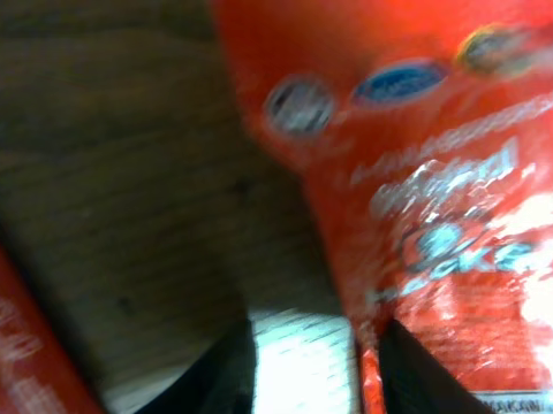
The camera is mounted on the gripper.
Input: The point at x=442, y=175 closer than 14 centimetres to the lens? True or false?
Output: true
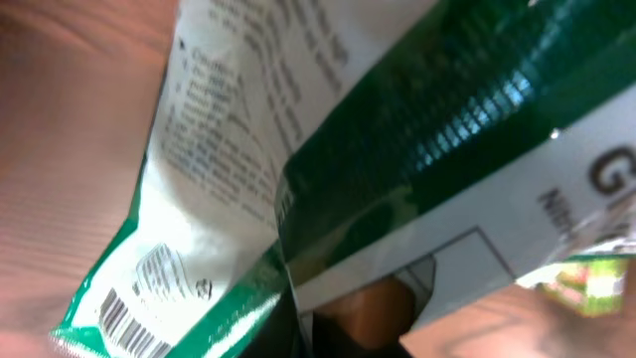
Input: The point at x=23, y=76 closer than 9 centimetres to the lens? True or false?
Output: false
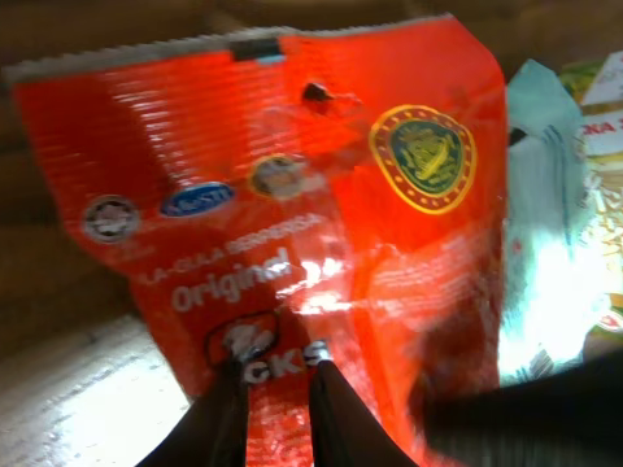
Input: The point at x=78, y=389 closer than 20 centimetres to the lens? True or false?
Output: true
